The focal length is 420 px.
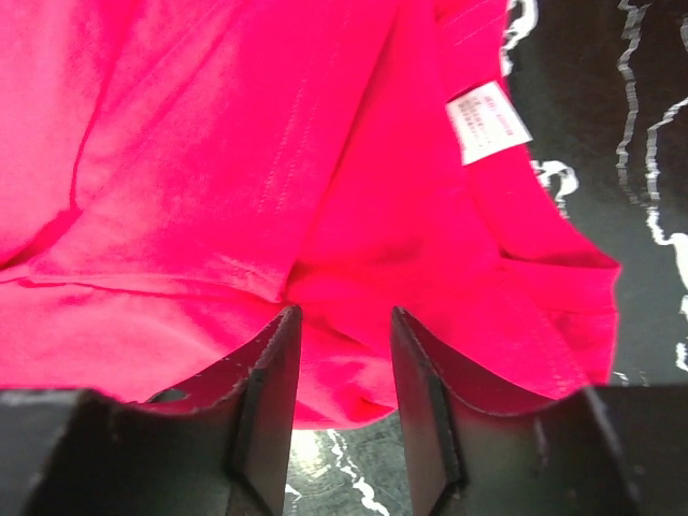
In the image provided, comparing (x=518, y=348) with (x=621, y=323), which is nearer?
(x=518, y=348)

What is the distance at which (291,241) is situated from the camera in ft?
0.56

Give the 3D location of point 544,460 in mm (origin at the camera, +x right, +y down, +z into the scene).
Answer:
(19, 19, 40)

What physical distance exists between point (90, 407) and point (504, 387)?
68mm

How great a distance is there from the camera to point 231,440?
0.206ft

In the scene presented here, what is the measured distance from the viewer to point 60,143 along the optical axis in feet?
0.60

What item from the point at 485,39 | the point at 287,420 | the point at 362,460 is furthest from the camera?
the point at 362,460

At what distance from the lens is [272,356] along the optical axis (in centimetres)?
9.8

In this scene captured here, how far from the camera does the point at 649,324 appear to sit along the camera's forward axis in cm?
19.0

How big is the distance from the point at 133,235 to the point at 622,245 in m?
0.21

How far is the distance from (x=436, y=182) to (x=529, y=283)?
0.187 feet

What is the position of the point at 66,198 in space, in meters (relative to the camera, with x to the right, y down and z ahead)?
(-0.126, -0.029, 0.186)

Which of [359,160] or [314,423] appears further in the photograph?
[314,423]

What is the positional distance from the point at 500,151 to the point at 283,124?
0.278ft

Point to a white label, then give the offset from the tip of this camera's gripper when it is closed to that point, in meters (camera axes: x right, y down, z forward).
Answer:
(486, 120), offset (0.051, -0.070, 0.000)

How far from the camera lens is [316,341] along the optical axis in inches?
7.00

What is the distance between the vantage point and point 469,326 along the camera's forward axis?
16.8cm

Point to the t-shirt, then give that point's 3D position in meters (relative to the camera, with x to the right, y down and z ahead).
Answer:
(216, 161), at (-0.051, -0.039, 0.163)

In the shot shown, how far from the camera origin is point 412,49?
0.15m
